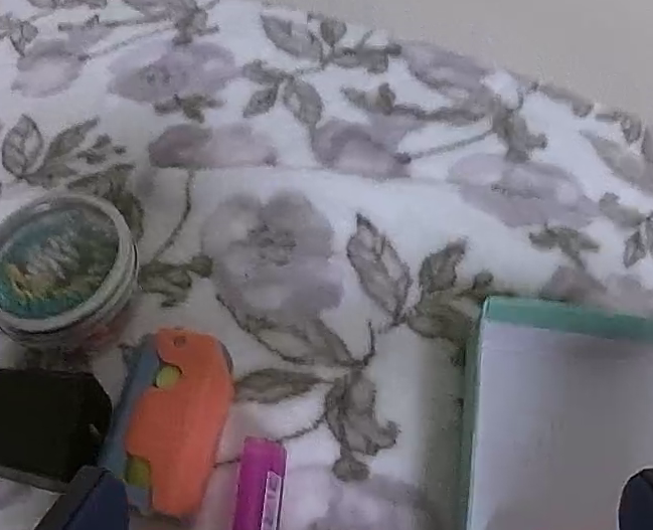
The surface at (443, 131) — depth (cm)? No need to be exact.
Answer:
33cm
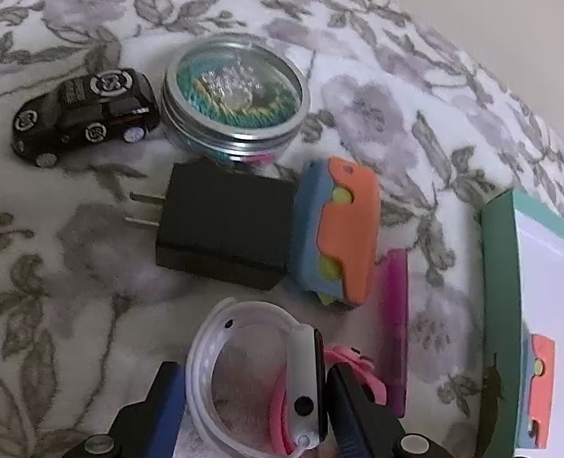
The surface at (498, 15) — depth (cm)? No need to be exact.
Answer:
29cm
